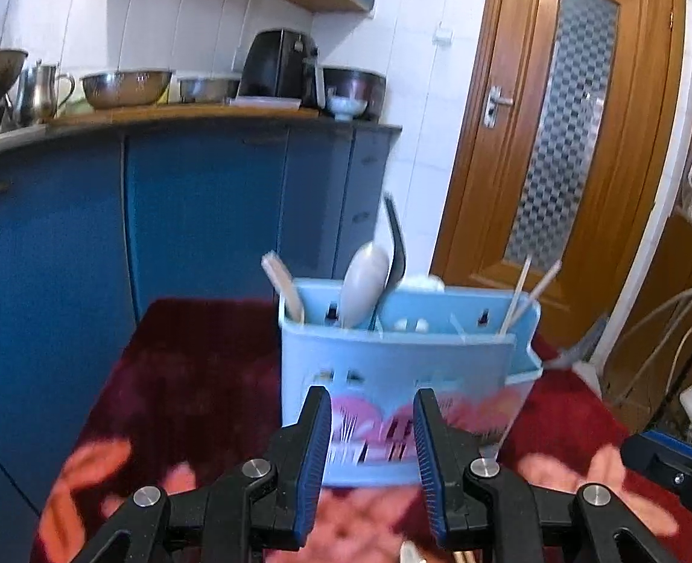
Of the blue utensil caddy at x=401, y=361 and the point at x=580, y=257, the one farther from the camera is the point at x=580, y=257.
